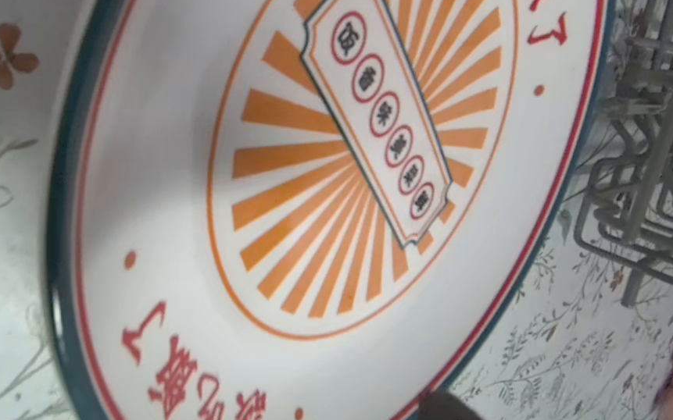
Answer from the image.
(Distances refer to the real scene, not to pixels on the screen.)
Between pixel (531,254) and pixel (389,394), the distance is 0.07 m.
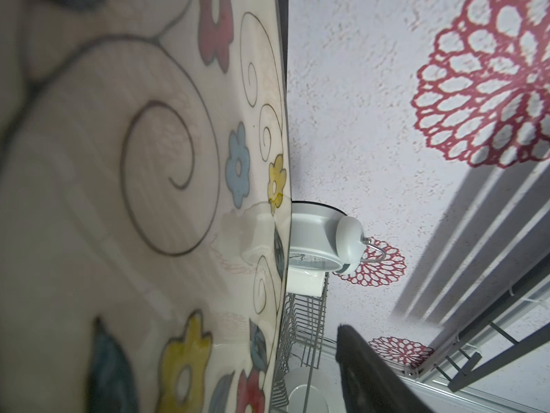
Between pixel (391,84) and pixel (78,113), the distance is 0.32 m.
